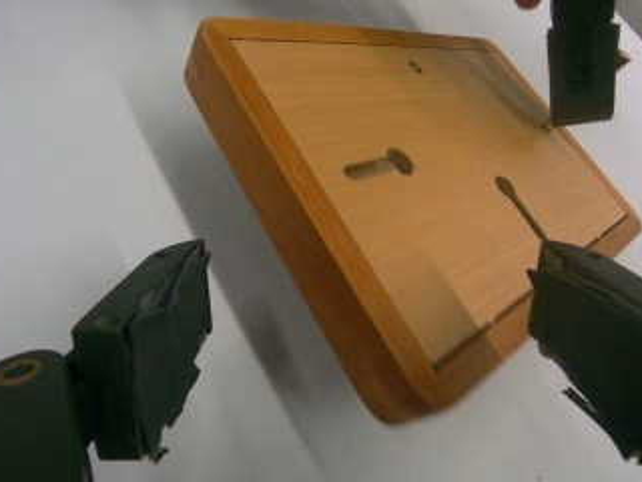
Depth-wise, which is further back, the recessed back panel at <450, 121> or point <1, 366>? Reply in plain English. I think the recessed back panel at <450, 121>.
Camera distance of point <19, 151>, in cm? A rough figure will do. Reply in plain English. Point <19, 151> sits about 13 cm away.
Let me know the depth of point <185, 268>. Use cm. A rough figure will do. Reply in plain English. 8 cm from the camera.
